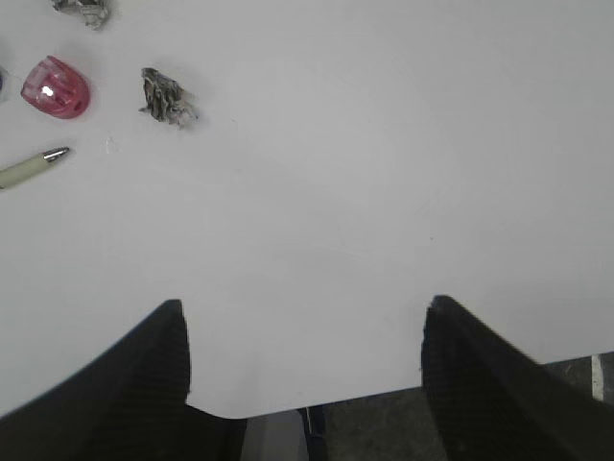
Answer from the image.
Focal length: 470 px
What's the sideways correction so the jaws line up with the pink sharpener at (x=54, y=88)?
Left by 171 mm.
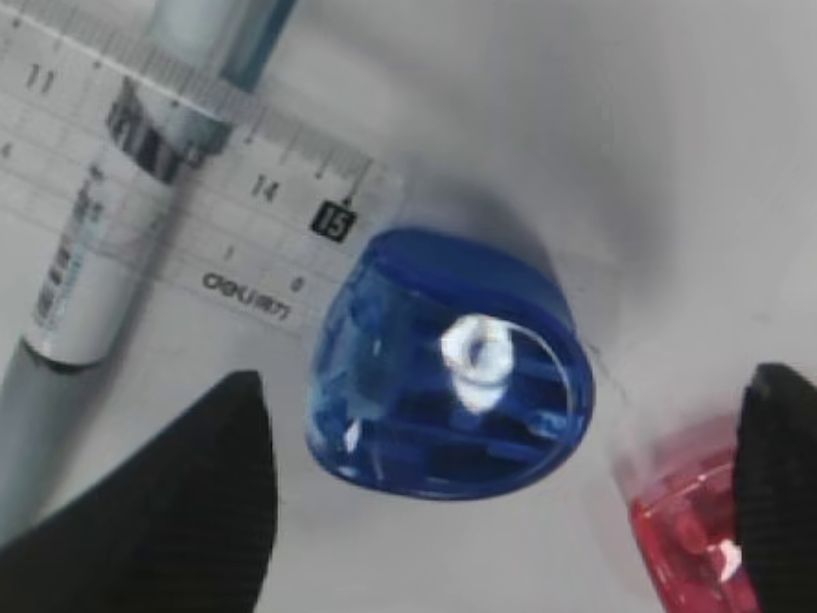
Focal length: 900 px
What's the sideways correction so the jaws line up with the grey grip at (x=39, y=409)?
Left by 66 mm.
